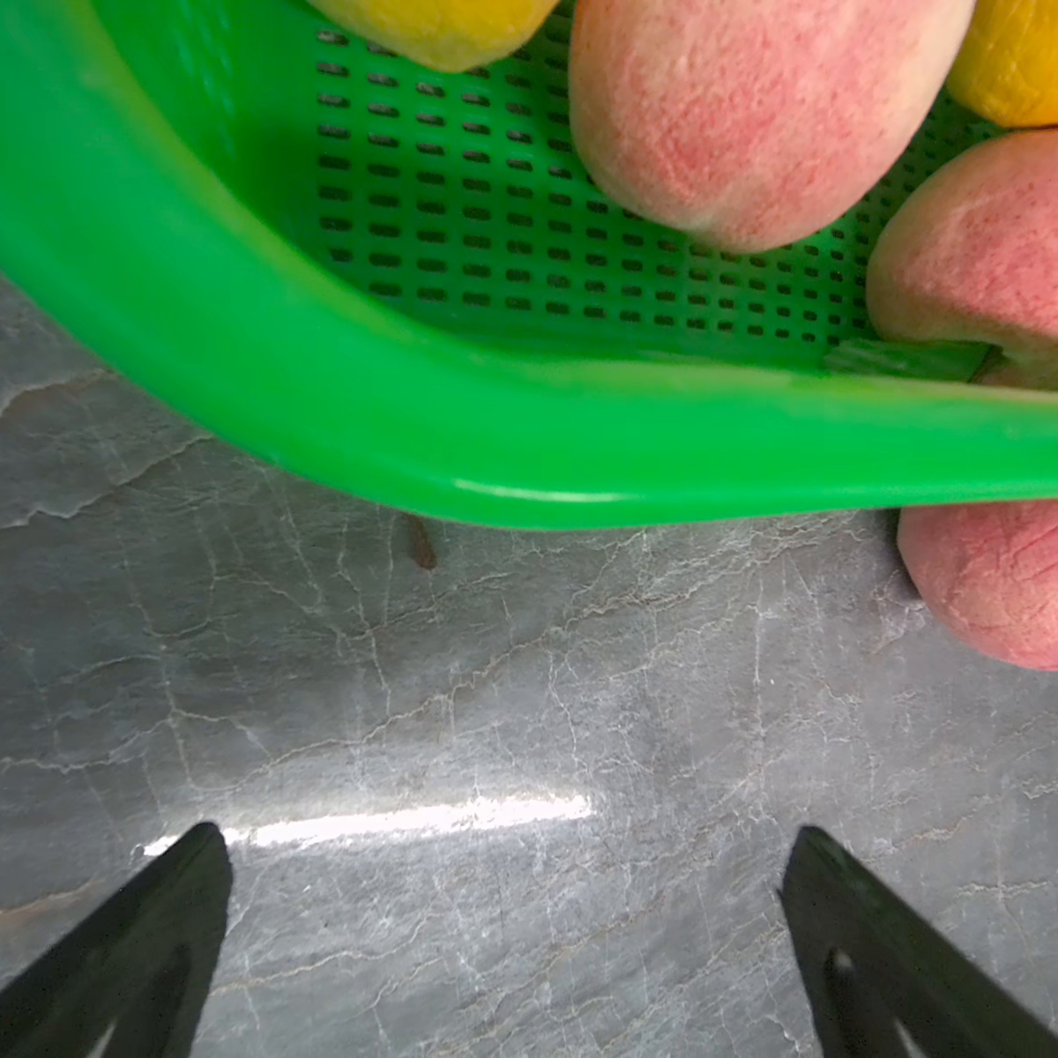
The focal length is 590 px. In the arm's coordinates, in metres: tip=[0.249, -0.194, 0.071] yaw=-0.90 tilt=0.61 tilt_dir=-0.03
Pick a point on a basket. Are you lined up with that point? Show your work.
Basket: pixel (323, 233)
Spot straight below the gripper: (399, 732)
Gap right in the image ≈ -0.019 m
Gap up in the image ≈ 0.113 m
Image right, in the arm's axes = (cos(yaw), sin(yaw)) = (cos(-0.90), sin(-0.90)) = (0.622, -0.783)
Image up, in the arm's axes = (-sin(yaw), cos(yaw)) = (0.783, 0.622)
Move = gap right * image right + gap up * image up = -0.019 * (0.622, -0.783) + 0.113 * (0.783, 0.622) = (0.077, 0.085) m
Target = tip + move = (0.249, -0.194) + (0.077, 0.085) = (0.326, -0.109) m
Length of the move = sqrt(0.077^2 + 0.085^2) = 0.115 m
Lined up (within 0.02 m)? 0.115 >= 0.02, so no
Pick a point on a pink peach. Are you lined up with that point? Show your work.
Pink peach: pixel (1046, 578)
Spot straight below the gripper: (399, 732)
Gap right in the image ≈ 0.171 m
Gap up in the image ≈ 0.034 m
Image right, in the arm's axes = (cos(yaw), sin(yaw)) = (cos(-0.90), sin(-0.90)) = (0.622, -0.783)
Image up, in the arm's axes = (-sin(yaw), cos(yaw)) = (0.783, 0.622)
Move = gap right * image right + gap up * image up = 0.171 * (0.622, -0.783) + 0.034 * (0.783, 0.622) = (0.133, -0.113) m
Target = tip + move = (0.249, -0.194) + (0.133, -0.113) = (0.382, -0.307) m
Length of the move = sqrt(0.133^2 + (-0.113)^2) = 0.175 m
Lined up (within 0.02 m)? 0.175 >= 0.02, so no
